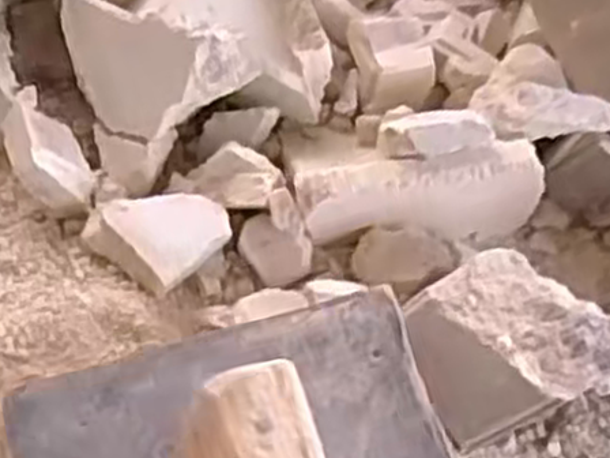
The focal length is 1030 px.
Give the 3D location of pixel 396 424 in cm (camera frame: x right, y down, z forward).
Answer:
(5.3, 11.3, 59.7)

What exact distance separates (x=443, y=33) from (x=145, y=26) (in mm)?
238

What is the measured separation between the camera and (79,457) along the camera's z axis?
582mm

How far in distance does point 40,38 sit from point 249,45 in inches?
7.32

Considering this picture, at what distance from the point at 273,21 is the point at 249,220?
0.14 m

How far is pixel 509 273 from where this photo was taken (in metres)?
0.67

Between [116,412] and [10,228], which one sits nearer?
[116,412]

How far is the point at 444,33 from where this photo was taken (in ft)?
2.66

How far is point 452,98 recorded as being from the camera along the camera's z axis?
798mm

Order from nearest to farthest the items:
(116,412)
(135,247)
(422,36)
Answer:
(116,412)
(135,247)
(422,36)

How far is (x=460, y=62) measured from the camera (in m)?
0.80

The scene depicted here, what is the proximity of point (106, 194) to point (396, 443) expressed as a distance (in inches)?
10.89

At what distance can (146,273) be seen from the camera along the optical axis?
0.68 meters

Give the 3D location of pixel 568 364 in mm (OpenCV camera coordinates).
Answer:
(160, 83, 635)

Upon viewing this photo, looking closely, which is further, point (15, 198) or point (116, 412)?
point (15, 198)

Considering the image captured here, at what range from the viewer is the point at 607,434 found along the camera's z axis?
71.5 cm

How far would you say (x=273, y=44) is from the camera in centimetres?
74.0

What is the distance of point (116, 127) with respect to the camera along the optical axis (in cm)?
73.2

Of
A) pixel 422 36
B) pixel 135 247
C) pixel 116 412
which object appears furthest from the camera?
pixel 422 36

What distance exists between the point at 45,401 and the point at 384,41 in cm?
36.8

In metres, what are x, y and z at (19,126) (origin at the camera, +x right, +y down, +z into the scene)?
(-0.192, -0.069, 0.684)

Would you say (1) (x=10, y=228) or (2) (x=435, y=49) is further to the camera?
(2) (x=435, y=49)

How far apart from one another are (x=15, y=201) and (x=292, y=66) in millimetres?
219
